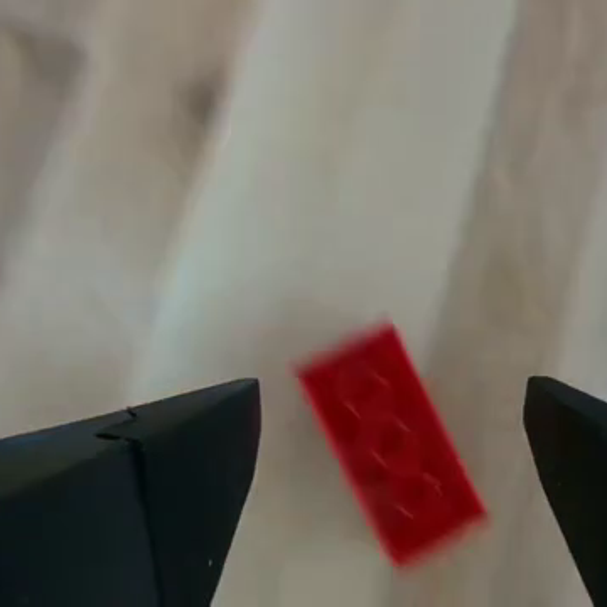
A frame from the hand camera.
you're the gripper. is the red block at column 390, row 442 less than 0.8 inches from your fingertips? no
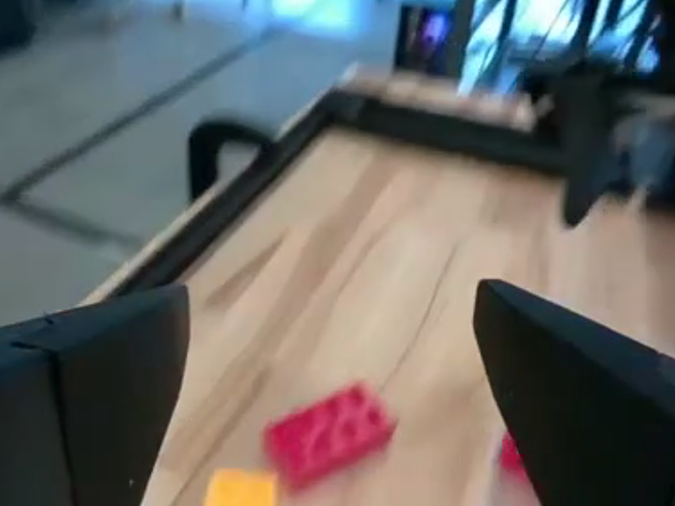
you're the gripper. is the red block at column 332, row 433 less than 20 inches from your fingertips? yes
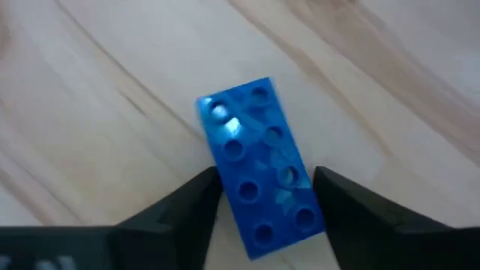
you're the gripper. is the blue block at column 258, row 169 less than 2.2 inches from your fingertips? yes
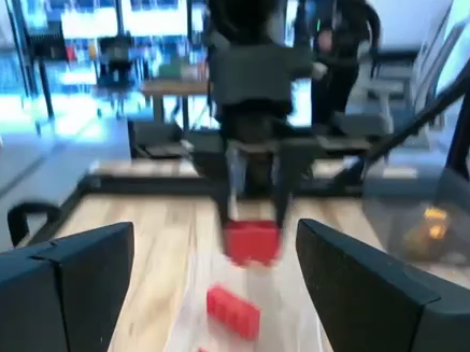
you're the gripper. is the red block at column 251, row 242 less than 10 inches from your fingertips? yes
